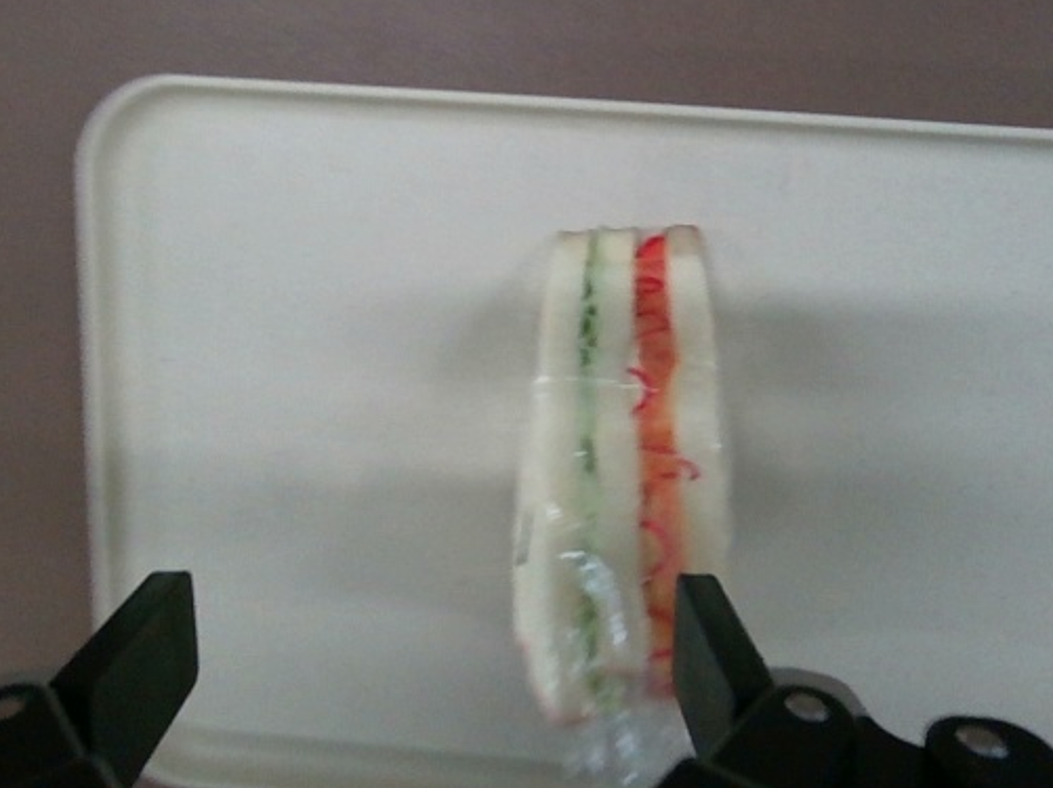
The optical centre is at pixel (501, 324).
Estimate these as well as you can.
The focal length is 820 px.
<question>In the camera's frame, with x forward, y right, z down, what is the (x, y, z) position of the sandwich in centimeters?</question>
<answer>(21.3, 3.1, 3.5)</answer>
